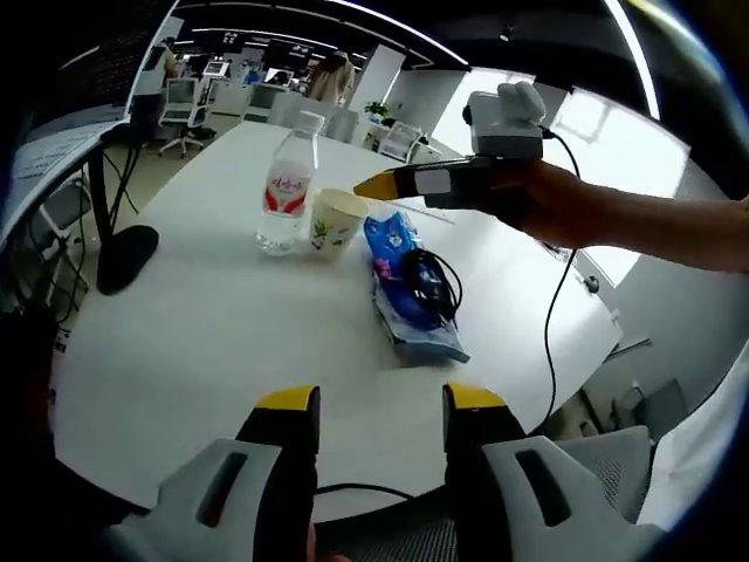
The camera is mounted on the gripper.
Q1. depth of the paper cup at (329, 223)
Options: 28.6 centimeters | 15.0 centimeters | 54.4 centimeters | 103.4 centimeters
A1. 28.6 centimeters

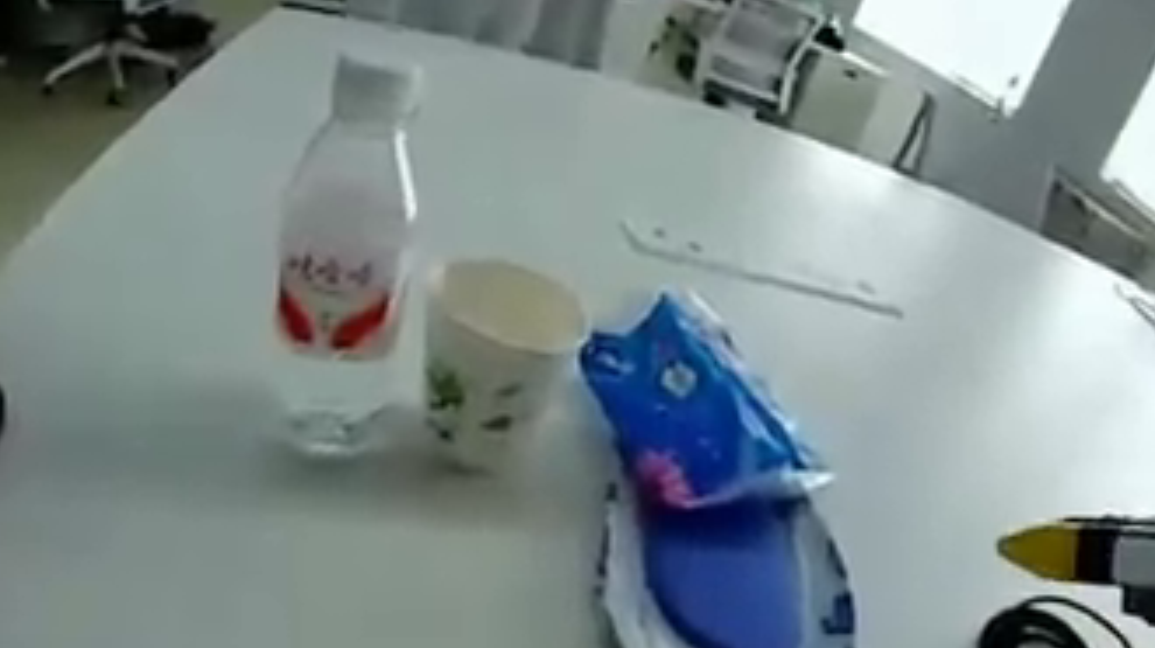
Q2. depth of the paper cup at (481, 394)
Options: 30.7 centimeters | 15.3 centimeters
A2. 30.7 centimeters

